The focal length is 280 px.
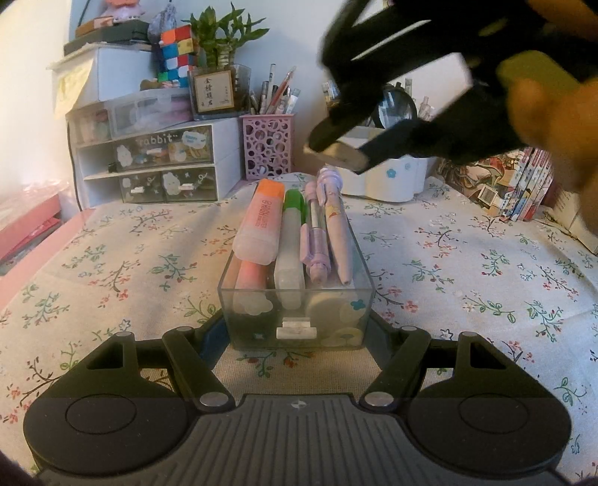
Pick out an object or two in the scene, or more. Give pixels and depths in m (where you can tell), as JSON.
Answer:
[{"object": "orange-capped pink highlighter", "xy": [258, 224], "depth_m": 0.153}, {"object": "pink perforated pen cup", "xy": [267, 146], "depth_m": 0.377}, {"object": "green-capped white marker", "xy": [292, 239], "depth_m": 0.154}, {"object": "clear plastic tray", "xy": [295, 318]}]

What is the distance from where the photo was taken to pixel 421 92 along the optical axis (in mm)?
369

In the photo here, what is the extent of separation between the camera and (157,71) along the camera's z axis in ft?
1.014

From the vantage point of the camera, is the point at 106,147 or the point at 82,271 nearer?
the point at 82,271

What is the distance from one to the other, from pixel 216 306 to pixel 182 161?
20.4cm

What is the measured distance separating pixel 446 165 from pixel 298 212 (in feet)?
1.131

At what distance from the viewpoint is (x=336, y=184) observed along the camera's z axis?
0.208 meters

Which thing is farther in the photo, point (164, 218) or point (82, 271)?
point (164, 218)

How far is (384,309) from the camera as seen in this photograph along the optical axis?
6.74 inches

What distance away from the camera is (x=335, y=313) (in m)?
0.123

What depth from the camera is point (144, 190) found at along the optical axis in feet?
1.033

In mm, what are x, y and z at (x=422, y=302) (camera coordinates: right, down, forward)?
(84, 34, 173)

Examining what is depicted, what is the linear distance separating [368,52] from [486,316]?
6.87 inches

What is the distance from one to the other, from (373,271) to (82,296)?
230 mm

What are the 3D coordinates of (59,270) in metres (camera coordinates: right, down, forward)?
(-0.234, 0.018, 0.198)

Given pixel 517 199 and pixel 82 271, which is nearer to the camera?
pixel 82 271

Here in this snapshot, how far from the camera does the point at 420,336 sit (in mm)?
90

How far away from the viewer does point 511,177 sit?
0.265 metres
